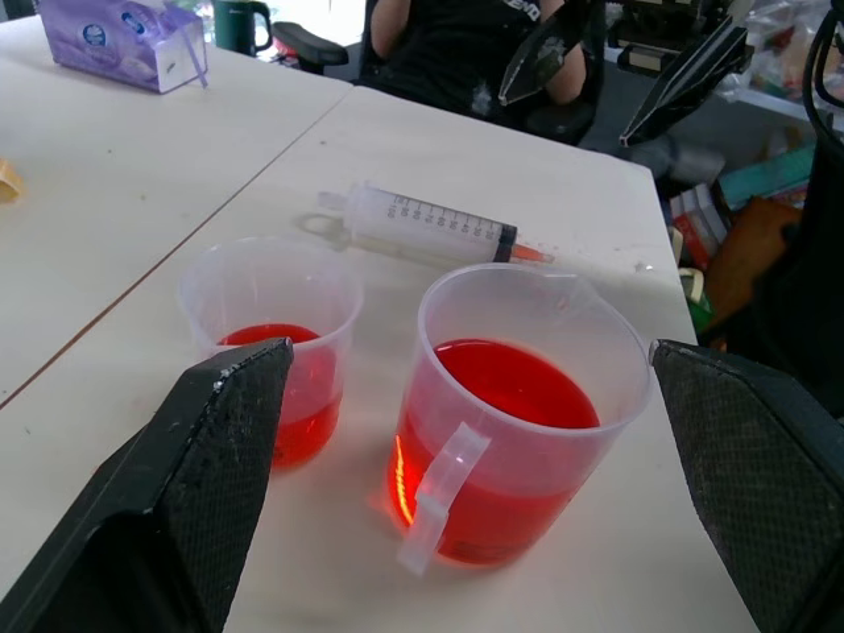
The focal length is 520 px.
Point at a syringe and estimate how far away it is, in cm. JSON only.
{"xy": [430, 223], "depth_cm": 39.1}
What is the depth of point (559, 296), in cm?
23.7
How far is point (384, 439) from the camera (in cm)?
27.4
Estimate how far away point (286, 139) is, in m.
0.52
